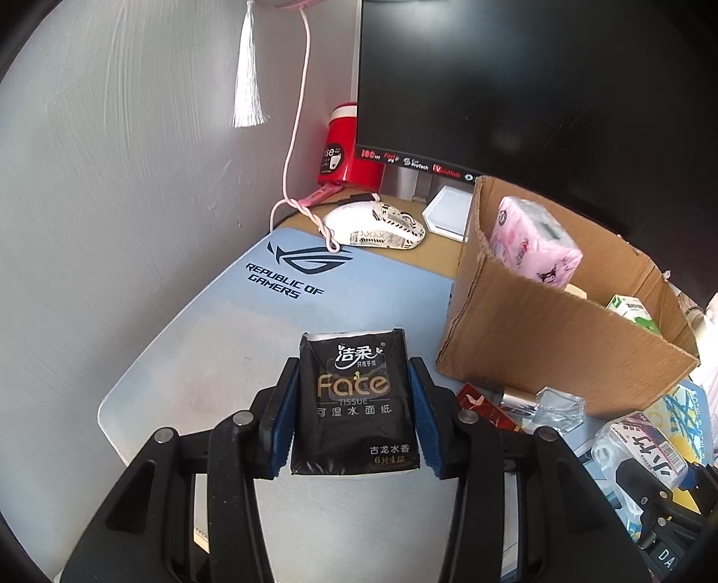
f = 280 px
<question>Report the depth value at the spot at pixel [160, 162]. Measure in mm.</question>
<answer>179 mm.</answer>
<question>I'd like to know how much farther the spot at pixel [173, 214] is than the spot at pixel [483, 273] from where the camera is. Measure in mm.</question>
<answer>My estimate is 87 mm.</answer>
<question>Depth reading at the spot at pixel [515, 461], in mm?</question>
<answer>Estimated at 62 mm.</answer>
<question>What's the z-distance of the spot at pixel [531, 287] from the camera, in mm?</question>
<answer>Approximately 115 mm.</answer>
